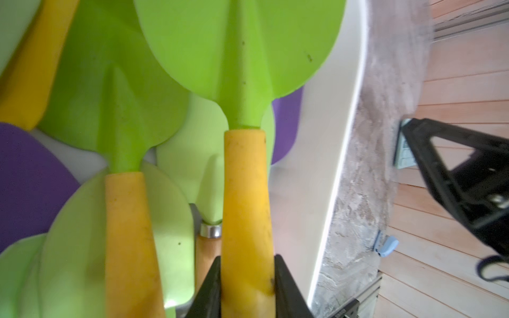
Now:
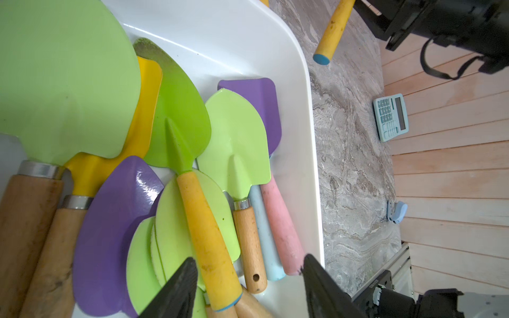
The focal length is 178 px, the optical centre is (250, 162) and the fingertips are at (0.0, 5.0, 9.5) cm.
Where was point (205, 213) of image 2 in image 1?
[138, 251]
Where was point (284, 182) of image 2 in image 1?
[280, 207]
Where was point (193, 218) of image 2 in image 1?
[115, 257]
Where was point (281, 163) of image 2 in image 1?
[284, 179]
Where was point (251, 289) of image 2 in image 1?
out of view
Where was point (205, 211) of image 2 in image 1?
[140, 247]
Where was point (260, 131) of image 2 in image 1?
[267, 133]
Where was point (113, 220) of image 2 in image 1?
out of view
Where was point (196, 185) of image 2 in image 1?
[135, 197]
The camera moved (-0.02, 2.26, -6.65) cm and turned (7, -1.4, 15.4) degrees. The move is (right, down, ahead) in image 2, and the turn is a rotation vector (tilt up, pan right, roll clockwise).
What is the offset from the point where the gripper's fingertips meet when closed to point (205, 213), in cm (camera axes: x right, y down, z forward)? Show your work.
In image 1: (138, 251)
Lens distortion: small
Without the rotation = (138, 251) rotated by (-7, 1.4, -15.4) degrees = (167, 307)
Disparity in y = 307 − 213 = 94 px
Pixels from centre = 307 − 162 = 145 px
Depth = (focal length × move down − pixels from centre × move ahead) / disparity = (178 × 2.26 − 145 × (-6.65)) / 94 = (402.28 − (-964.25)) / 94 = 1366.53 / 94 = 14.5 cm
Right of the camera ≈ -3.7 cm
Down from the camera ≈ 3.9 cm
Offset = (right, down, depth) − fingertips = (-3.7, 3.9, 14.5) − (0.0, 5.0, 9.5) = (-3.7, -1.1, 5.0) cm
Between the fingers? no
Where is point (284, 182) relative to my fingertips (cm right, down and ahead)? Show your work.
In image 1: (280, 207)
Lens distortion: small
Without the rotation = (280, 207) rotated by (-7, 1.4, -15.4) degrees = (300, 220)
Disparity in y = 220 − 182 = 38 px
Pixels from centre = 220 − 162 = 58 px
Depth = (focal length × move down − pixels from centre × move ahead) / disparity = (178 × 2.26 − 58 × (-6.65)) / 38 = (402.28 − (-385.7)) / 38 = 787.98 / 38 = 20.7 cm
Right of the camera = (x − centre x) × depth / focal length = (284 − 250) × 20.7 / 178 = 4.0 cm
Down from the camera = (y − centre y) × depth / focal length = (182 − 162) × 20.7 / 178 = 2.3 cm
Offset = (right, down, depth) − fingertips = (4.0, 2.3, 20.7) − (0.0, 5.0, 9.5) = (4.0, -2.7, 11.2) cm
Between the fingers? no
